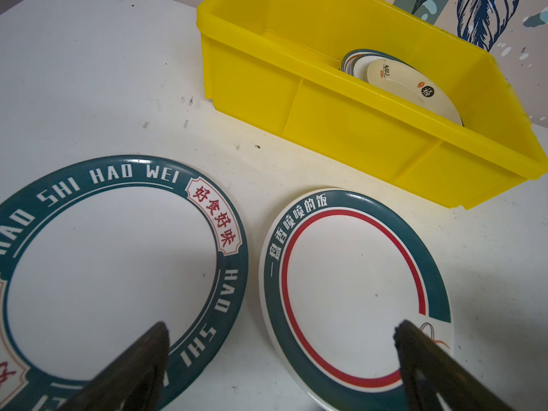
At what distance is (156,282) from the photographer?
0.586ft

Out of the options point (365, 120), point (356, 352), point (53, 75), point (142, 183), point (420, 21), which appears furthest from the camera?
point (420, 21)

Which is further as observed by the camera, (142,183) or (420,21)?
(420,21)

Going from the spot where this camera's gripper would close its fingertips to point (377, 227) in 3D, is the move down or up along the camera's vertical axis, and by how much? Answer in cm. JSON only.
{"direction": "up", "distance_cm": 2.7}

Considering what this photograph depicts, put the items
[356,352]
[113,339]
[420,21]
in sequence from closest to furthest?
[113,339]
[356,352]
[420,21]

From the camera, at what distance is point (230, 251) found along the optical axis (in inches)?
7.64

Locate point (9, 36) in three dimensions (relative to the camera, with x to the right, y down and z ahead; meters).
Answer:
(-0.298, -0.179, 0.267)

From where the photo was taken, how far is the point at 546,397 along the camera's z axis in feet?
0.68

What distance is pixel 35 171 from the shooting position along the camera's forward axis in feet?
0.66

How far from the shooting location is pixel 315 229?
9.02 inches

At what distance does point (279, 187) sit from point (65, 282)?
0.19 metres

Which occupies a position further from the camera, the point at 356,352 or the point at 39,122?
the point at 39,122

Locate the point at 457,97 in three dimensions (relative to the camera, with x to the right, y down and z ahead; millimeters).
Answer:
(303, -167, 367)

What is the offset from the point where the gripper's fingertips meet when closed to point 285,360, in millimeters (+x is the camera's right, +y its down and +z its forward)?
(6, 50, 66)

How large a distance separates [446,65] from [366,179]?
0.25 metres

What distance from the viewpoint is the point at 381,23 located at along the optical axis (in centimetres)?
34.2

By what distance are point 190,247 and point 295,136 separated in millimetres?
168

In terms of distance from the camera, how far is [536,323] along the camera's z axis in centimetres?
24.5

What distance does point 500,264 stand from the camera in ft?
0.89

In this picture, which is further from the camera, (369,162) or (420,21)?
(420,21)

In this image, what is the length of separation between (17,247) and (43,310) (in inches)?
1.83

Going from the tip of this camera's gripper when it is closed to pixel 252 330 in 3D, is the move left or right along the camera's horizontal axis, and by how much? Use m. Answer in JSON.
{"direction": "left", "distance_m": 0.019}

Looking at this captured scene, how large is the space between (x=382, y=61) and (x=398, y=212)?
21.5cm

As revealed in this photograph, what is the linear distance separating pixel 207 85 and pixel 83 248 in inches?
7.30

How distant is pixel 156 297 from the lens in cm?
17.4

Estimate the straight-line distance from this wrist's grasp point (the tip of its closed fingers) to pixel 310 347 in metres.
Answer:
0.10

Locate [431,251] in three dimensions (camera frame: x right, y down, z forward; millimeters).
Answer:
(180, 49, 259)
